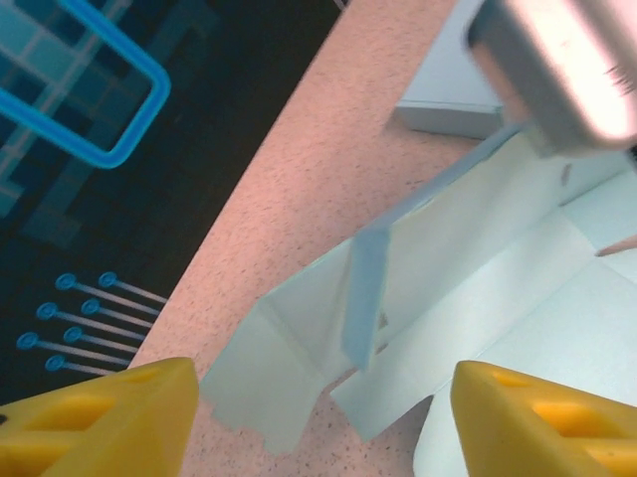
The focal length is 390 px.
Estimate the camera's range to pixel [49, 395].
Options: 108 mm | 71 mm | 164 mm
71 mm
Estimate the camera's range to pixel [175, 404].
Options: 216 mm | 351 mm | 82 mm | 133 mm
82 mm
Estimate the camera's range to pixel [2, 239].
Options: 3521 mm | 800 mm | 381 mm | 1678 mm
381 mm
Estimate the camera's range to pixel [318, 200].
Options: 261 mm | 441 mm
441 mm
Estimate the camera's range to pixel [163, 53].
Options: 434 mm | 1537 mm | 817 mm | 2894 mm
434 mm
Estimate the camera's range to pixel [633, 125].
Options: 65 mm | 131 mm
65 mm
